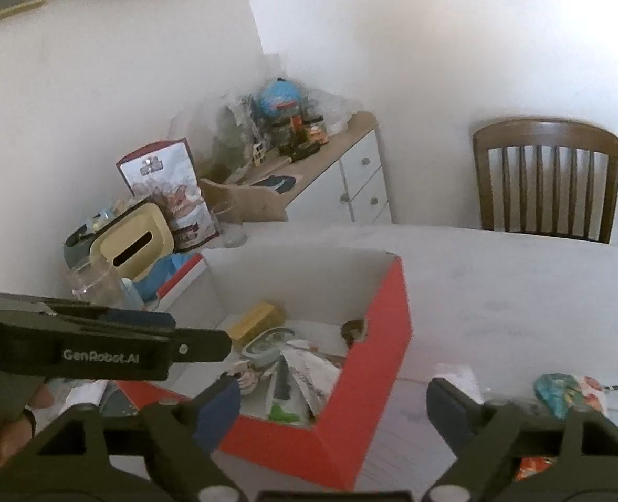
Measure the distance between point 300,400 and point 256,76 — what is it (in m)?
1.17

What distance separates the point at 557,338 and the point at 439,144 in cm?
92.5

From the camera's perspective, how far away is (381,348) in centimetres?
34.3

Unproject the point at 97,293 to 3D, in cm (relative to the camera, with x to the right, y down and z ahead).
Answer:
(-25.3, 4.4, 41.7)

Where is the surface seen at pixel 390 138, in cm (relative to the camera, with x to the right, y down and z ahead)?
(26.2, -37.2, 123.0)

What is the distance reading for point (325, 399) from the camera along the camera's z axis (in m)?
0.32

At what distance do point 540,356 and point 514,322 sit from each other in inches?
2.29

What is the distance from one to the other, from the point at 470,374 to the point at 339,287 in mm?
174

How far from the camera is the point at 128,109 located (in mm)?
836

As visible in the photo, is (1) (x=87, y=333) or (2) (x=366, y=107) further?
(2) (x=366, y=107)

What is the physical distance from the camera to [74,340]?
131mm

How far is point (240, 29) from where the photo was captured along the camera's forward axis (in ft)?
3.71

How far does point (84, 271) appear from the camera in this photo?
419 millimetres

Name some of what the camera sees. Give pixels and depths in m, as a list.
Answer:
- red cardboard box [376, 368]: 0.329 m
- teal toy [566, 391]: 0.260 m
- sideboard [311, 164]: 0.978 m

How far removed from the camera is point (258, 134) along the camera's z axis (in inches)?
43.94

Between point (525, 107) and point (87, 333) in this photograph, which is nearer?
point (87, 333)

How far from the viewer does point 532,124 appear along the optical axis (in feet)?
2.99

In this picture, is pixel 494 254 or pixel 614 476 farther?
pixel 494 254
